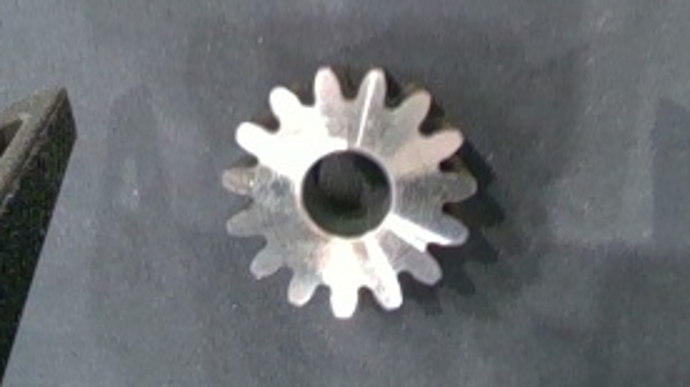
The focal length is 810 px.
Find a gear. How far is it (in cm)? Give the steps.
Location: (353, 183)
Opposite edges: (321, 285), (384, 72)
Span in pixels = sqrt((384 - 321)**2 + (285 - 72)**2) = 222 px
Real span ~ 3.9 cm
Distance from the camera = focal length * real span / span in pixels = 810 * 3.9 / 222 = 14.2 cm
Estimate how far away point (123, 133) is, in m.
0.161
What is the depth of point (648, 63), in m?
0.154
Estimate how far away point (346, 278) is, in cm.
14.1
